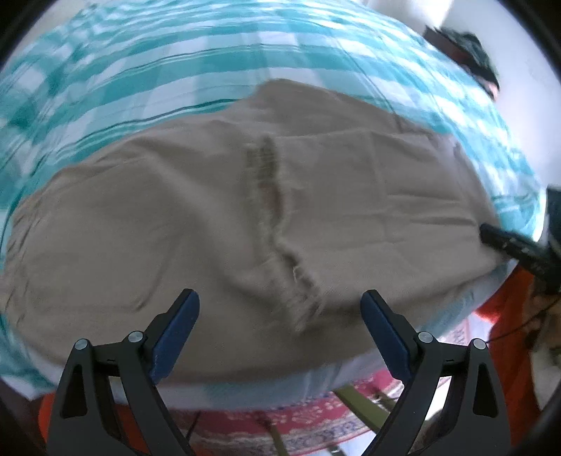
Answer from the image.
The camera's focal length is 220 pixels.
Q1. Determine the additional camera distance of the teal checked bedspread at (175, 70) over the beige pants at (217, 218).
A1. 3.6in.

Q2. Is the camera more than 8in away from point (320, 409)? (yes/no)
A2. Yes.

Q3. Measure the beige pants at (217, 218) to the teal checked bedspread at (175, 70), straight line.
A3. 11.1in.

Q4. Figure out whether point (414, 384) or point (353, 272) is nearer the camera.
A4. Point (414, 384).

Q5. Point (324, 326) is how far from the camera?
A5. 4.7in.

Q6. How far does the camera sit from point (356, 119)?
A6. 8.3in.

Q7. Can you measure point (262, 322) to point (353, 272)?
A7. 2.6in.

